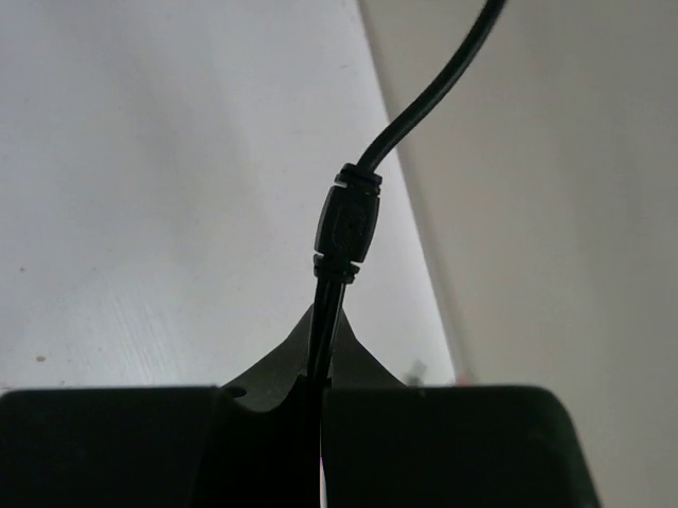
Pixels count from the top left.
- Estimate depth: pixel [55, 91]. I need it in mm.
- 344 millimeters
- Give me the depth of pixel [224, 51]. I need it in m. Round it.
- 0.45 meters
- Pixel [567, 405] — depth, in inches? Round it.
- 23 inches
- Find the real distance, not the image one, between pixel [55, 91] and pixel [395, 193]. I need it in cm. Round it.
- 42 centimeters
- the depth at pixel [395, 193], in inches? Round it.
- 24 inches
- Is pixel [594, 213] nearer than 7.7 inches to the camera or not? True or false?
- False
